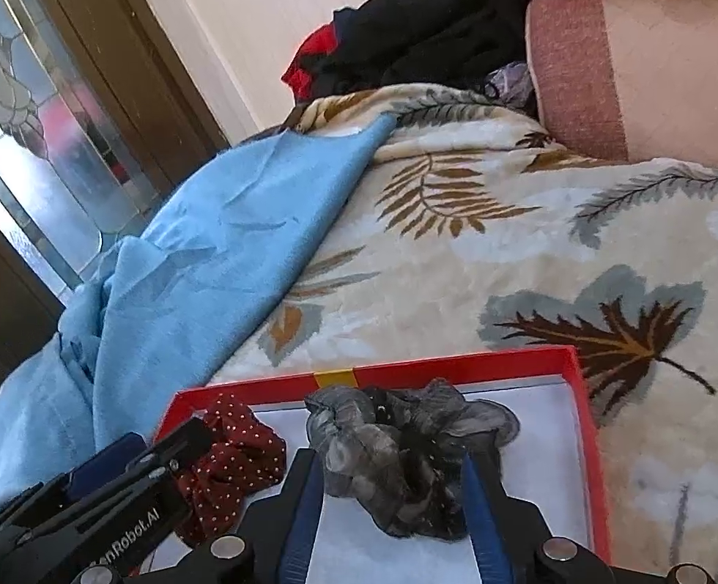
Of the box near <592, 463> and the bed near <691, 249>, the camera is closer to the box.
Taking depth into account, the bed near <691, 249> and the box near <592, 463> are 7.6 inches apart.
Given the point at <301, 402> and the point at <508, 555>, the farther one from the lens is the point at <301, 402>.
Weighing the point at <110, 35> against the point at <506, 130> for camera distance, the nearer is the point at <506, 130>.
